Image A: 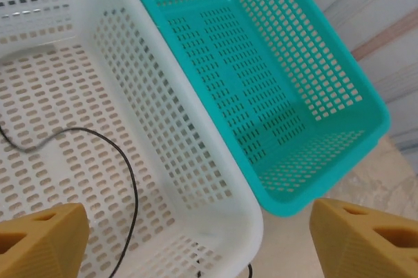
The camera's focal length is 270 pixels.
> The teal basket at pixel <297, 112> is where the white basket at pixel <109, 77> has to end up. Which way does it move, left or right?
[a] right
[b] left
[a]
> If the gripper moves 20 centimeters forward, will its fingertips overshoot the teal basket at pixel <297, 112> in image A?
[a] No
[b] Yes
[a]
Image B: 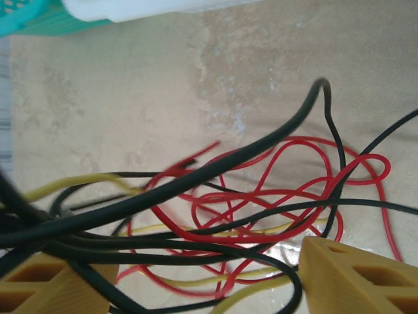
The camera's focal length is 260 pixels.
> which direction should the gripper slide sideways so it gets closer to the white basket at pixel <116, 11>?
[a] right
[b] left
[b]
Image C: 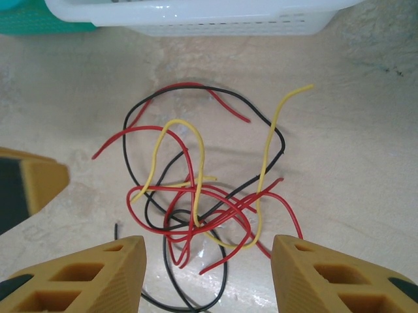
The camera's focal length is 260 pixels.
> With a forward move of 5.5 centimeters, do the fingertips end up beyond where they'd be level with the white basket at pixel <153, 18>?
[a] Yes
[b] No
[b]
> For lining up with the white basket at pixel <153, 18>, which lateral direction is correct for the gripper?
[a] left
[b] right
[a]
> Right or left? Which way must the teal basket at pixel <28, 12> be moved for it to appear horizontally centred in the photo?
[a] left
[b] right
[b]
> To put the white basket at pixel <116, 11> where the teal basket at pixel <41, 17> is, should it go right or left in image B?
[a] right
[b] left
[b]
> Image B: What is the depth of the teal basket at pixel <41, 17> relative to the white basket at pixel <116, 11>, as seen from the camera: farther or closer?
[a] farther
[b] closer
[a]
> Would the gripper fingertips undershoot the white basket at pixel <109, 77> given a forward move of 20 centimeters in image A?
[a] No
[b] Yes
[b]
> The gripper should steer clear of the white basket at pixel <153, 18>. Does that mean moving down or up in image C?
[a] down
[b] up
[a]
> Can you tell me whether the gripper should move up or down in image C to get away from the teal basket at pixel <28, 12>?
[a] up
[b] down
[b]
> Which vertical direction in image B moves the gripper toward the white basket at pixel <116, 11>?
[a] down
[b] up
[b]
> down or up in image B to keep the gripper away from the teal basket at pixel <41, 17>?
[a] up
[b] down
[b]
